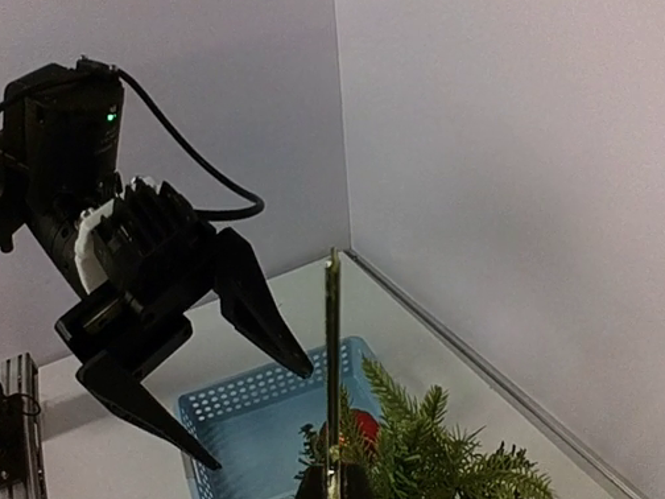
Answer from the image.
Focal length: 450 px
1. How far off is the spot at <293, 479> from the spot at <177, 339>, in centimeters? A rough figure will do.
approx. 41 centimeters
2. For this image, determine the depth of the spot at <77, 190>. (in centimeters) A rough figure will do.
approx. 23 centimeters
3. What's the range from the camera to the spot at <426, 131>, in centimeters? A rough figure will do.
approx. 68 centimeters
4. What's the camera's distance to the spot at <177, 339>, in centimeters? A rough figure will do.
approx. 25 centimeters
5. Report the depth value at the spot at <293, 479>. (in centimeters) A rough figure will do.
approx. 56 centimeters
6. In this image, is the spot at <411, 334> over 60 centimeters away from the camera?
yes
